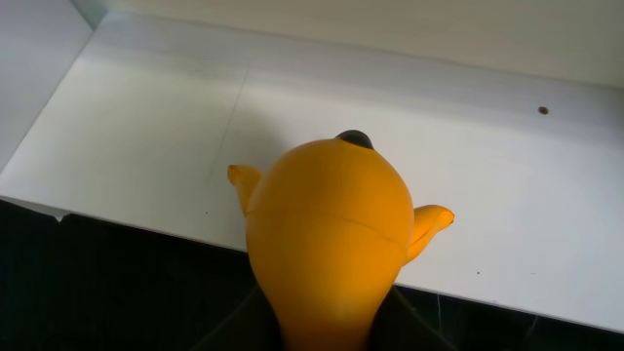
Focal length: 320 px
Query: Find the distance between the surface at [557, 275] and the camera. In cm, please.
Result: 20.7 centimetres
Query: How far does the camera sit from the surface at [502, 106] (cm)?
Result: 26.2 centimetres
Query: Give the depth of the surface at [508, 243] relative to the camera. In cm, please.
Result: 21.6 centimetres
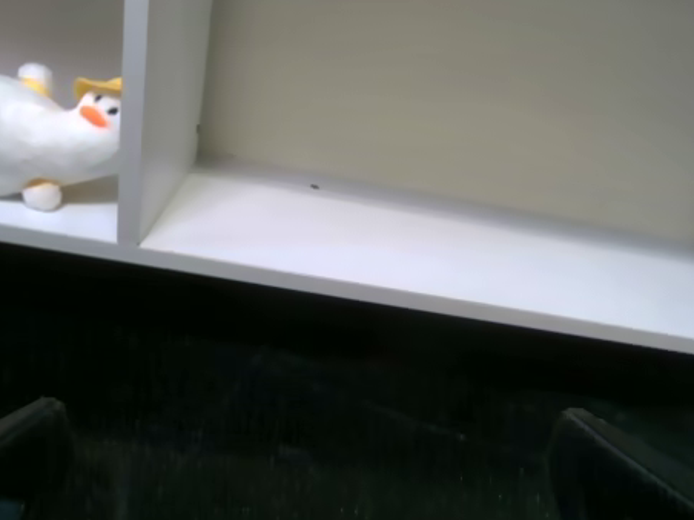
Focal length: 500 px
Query: Find the distance between the white plush duck at [23, 131] and the camera. In cm, please.
Result: 28.2 centimetres
Query: How far does the camera sit from the surface at [0, 244] (cm)?
Result: 42.9 centimetres
Query: Give the depth of the surface at [651, 233] relative to the camera. In cm, please.
Result: 54.0 centimetres
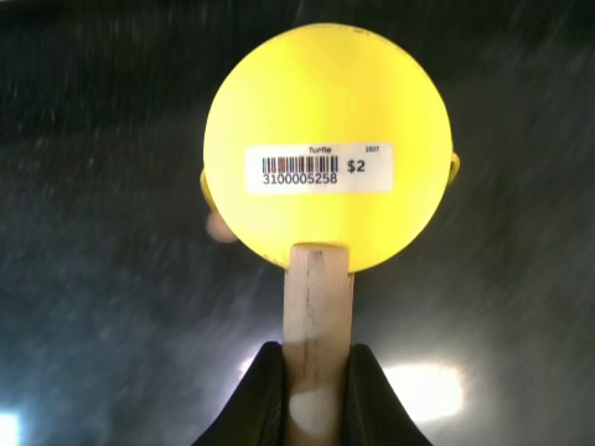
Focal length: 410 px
Query: Find the distance between the surface at [86, 366] and the camera. In cm, please.
Result: 22.9 centimetres
Query: How far does the camera sit from the yellow ball-headed toy at [326, 100] (cm)?
Result: 8.5 centimetres
Query: Give the depth of the wooden handle at [319, 297] relative to the camera. In cm, please.
Result: 8.5 centimetres
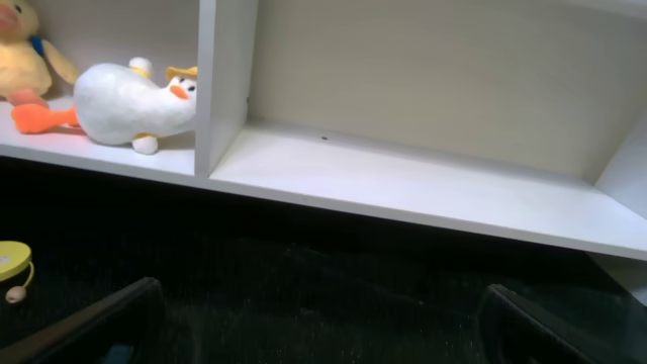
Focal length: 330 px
Query: Find the distance between the white duck at [130, 101] and the camera. In cm, please.
Result: 29.6 centimetres
Query: How far does the camera sit from the divider at [221, 91] (cm)?
Result: 30.4 centimetres
Query: Give the depth of the surface at [596, 187] relative to the camera. In cm, please.
Result: 50.6 centimetres
